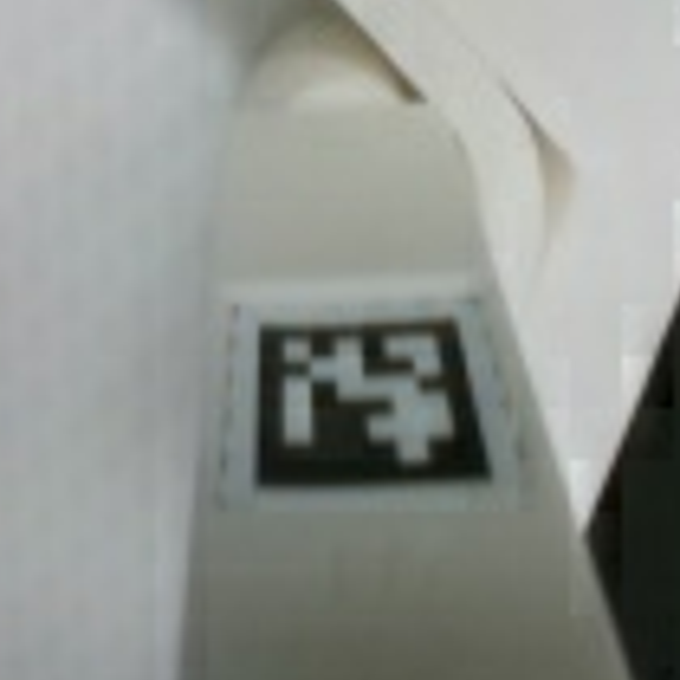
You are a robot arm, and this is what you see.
Going by depth from the camera, is pixel [391, 586] the nearer one relative to pixel [579, 411]?
A: No
B: Yes
Answer:
B: Yes
Going by depth from the camera, is pixel [145, 463] the nearer one relative to pixel [443, 579]?
A: Yes
B: No
Answer:
B: No
Going by depth from the camera, is pixel [229, 547] the nearer one relative to pixel [508, 119]?
A: Yes
B: No
Answer:
A: Yes
Range to pixel [340, 495]?
A: 13 cm
B: 5 cm
C: 8 cm
Answer:
C: 8 cm
Checking: how far is pixel [579, 411] from pixel [229, 547]?
A: 9 cm
B: 16 cm
Answer:
A: 9 cm
